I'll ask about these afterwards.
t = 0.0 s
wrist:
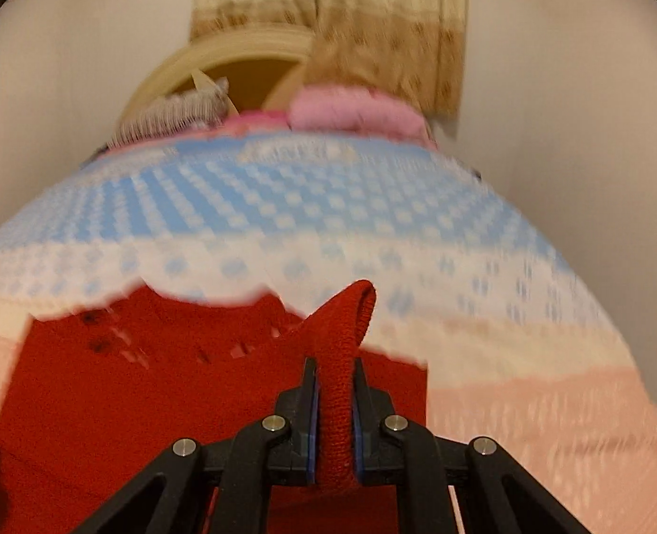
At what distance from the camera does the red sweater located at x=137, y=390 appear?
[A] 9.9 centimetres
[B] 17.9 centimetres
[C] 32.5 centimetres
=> [B]
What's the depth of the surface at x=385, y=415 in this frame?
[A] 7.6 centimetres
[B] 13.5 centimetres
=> [A]
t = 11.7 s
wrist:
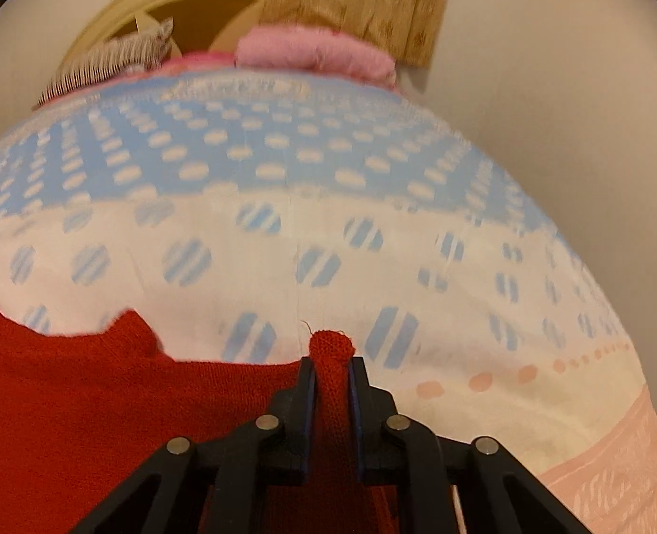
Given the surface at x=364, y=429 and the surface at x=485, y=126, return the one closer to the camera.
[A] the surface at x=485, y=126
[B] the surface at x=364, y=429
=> [B]
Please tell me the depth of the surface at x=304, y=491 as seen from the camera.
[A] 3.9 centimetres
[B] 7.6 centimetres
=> [B]
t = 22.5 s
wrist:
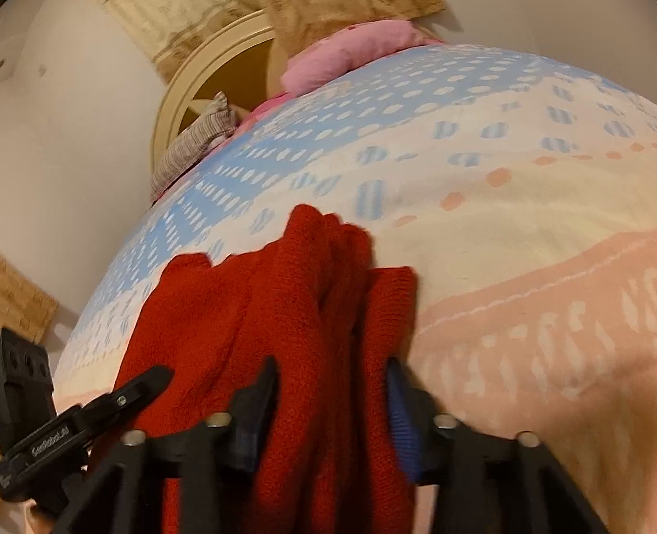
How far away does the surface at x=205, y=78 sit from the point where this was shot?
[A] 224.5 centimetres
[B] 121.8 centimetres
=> [B]
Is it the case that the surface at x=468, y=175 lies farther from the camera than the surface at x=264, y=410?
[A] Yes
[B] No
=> [A]
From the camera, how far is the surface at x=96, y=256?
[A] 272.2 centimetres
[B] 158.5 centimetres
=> [B]
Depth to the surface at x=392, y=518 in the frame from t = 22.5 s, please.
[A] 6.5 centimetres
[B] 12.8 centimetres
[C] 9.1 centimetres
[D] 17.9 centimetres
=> [A]
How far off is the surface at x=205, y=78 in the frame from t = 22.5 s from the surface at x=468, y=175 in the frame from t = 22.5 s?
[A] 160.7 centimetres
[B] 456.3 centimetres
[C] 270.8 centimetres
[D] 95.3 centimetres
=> [A]
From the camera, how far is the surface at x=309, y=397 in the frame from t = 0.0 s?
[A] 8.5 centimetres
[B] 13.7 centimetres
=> [A]
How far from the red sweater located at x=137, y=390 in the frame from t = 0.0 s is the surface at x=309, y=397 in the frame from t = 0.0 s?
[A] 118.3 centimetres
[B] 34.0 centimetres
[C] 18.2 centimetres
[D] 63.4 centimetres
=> [C]
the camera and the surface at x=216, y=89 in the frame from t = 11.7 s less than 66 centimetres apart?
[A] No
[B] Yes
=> [B]
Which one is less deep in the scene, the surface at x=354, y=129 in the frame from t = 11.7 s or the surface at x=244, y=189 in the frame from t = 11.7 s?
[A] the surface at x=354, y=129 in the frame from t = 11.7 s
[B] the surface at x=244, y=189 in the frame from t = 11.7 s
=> [B]
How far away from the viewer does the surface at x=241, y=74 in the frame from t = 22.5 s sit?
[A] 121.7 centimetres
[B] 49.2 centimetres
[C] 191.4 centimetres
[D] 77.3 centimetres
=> [A]
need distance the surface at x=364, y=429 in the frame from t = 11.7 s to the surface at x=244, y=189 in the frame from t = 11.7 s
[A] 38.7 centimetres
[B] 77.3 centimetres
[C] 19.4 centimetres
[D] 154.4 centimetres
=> [C]
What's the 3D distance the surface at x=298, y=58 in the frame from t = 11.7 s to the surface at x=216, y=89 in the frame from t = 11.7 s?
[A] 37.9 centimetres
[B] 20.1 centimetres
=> [A]
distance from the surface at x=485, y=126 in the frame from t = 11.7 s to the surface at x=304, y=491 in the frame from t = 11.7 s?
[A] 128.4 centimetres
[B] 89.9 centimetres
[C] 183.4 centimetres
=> [C]
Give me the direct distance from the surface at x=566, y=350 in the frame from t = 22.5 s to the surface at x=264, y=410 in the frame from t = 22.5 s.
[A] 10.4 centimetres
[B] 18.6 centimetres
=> [A]
